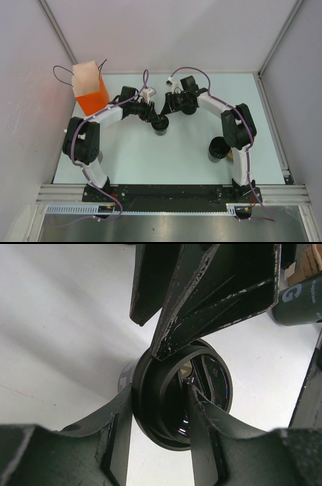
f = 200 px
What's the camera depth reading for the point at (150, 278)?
Around 141 millimeters
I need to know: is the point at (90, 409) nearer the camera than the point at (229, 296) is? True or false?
False
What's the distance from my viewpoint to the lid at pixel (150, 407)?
Around 140 millimeters
